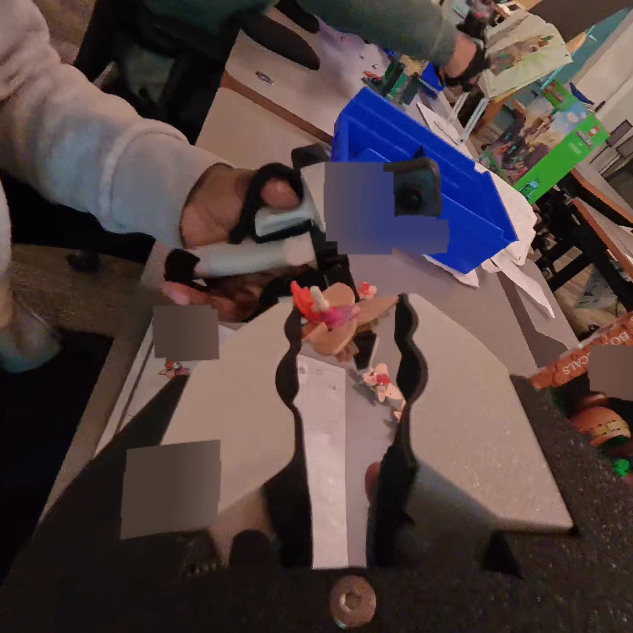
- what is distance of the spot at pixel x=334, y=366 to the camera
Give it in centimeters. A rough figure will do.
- 38 cm
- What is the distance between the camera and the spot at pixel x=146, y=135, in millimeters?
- 308 mm
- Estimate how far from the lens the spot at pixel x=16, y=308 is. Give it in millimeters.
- 345 mm
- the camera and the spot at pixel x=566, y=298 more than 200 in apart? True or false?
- false
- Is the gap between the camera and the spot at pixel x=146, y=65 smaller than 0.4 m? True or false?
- false
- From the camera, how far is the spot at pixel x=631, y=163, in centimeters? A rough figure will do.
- 269 cm
